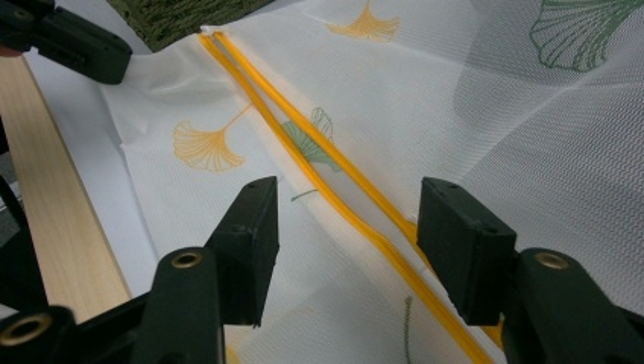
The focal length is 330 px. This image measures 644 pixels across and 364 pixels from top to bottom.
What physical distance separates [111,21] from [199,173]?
0.785 feet

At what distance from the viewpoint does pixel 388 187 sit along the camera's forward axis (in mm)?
166

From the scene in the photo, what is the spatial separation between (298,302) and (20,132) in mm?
280

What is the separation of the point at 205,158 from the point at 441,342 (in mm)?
154

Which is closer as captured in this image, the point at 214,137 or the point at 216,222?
the point at 216,222

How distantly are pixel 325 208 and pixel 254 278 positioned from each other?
0.305 feet

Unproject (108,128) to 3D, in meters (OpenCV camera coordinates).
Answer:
(-0.146, -0.037, 0.225)

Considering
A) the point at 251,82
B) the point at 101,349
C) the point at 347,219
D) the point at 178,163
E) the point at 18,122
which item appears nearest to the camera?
the point at 101,349

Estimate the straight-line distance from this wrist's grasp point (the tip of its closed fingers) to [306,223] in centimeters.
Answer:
5.2

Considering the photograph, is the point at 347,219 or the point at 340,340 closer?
the point at 340,340

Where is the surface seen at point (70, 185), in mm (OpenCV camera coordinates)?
(-171, 2, 223)

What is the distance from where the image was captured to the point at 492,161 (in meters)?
0.161

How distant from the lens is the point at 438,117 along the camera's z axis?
180 mm

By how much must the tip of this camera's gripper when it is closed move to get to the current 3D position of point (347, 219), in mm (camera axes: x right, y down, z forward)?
(4, 9, 46)

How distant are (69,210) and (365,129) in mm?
196

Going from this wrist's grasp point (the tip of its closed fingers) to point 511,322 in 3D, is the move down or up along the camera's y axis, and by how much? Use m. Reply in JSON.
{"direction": "down", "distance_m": 0.021}

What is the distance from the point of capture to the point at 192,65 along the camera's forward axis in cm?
23.2

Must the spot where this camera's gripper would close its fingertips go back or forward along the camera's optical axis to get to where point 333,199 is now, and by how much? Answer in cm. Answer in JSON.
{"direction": "forward", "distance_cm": 5.4}

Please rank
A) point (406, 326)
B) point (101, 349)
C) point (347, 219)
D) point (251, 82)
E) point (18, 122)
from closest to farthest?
point (101, 349) < point (406, 326) < point (347, 219) < point (251, 82) < point (18, 122)

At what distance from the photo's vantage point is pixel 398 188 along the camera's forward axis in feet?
0.540

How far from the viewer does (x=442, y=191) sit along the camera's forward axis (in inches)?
3.57

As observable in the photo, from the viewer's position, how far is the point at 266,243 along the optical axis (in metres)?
0.083

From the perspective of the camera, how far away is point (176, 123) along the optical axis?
0.217m

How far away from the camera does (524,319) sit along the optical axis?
63 millimetres

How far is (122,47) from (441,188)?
0.205 m

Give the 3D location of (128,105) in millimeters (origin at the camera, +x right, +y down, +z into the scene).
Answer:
(-135, -54, 230)

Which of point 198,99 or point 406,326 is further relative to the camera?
point 198,99
